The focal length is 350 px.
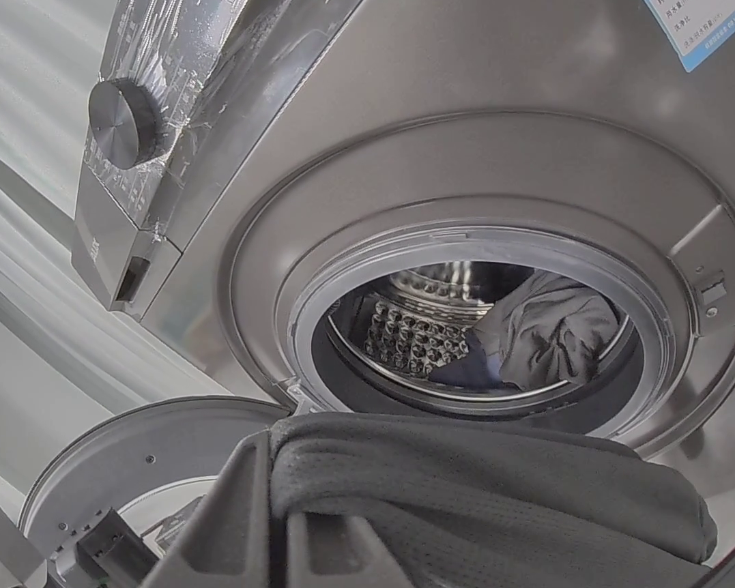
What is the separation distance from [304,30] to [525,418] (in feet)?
1.457

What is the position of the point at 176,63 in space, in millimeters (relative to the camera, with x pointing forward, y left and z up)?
(142, 94, 121)

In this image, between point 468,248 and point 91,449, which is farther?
point 91,449

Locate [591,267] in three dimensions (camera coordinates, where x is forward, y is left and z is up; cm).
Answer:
(19.6, -13.0, 1.2)

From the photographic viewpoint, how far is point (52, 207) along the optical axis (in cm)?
101.3

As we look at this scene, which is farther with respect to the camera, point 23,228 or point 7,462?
point 7,462

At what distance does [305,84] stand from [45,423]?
4255 mm

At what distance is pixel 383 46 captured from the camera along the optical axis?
0.435 feet

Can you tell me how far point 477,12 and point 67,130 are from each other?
1.246 m

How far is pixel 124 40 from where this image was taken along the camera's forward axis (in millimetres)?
141

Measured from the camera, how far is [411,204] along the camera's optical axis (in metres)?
0.202

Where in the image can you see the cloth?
(500, 520)

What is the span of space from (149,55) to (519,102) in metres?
0.192

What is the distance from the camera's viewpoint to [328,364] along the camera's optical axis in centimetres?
38.0

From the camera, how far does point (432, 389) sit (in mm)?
470

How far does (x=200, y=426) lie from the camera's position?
0.335 m

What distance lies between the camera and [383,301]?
0.675 m

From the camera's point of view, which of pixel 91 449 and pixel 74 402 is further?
pixel 74 402
